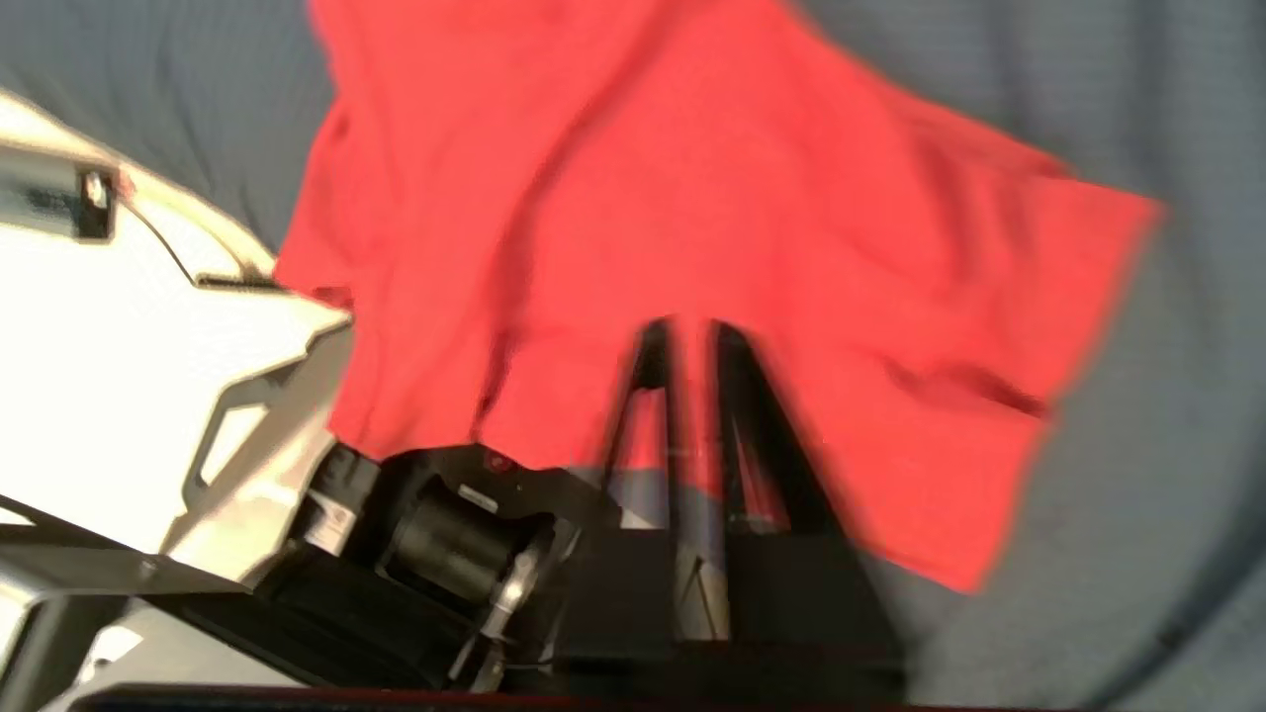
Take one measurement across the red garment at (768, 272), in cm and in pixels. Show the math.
Actual size ≈ 29.2 cm
Opposite edges: (307, 168), (1090, 345)
Apparent size = √((1090 - 307)² + (345 - 168)²) = 803 px
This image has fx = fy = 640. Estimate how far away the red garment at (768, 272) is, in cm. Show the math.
Distance from the camera = focal length · actual size / apparent size = 640 · 29.2 / 803 = 23.3 cm
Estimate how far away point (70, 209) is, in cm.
88.0
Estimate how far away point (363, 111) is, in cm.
21.3
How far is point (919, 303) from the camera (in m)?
0.21
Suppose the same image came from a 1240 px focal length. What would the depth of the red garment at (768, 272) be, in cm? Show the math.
Distance from the camera = focal length · actual size / apparent size = 1240 · 29.2 / 803 = 45.1 cm
